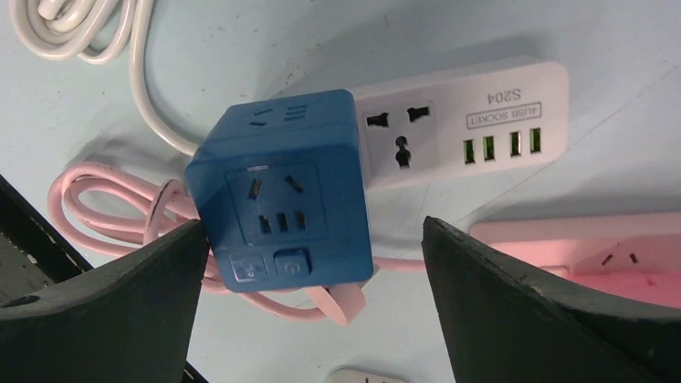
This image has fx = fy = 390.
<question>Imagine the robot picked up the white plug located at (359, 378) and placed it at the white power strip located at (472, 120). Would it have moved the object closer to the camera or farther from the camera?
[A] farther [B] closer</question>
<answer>[B] closer</answer>
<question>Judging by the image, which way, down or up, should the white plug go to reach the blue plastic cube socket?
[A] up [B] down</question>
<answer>[A] up</answer>
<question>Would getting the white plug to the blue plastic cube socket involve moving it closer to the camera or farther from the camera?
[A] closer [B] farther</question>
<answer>[A] closer</answer>
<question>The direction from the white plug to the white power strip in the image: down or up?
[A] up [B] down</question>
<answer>[A] up</answer>
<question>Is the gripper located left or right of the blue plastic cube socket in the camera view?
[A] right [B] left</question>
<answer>[A] right</answer>
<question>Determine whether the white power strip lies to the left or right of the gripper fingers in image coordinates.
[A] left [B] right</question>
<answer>[B] right</answer>
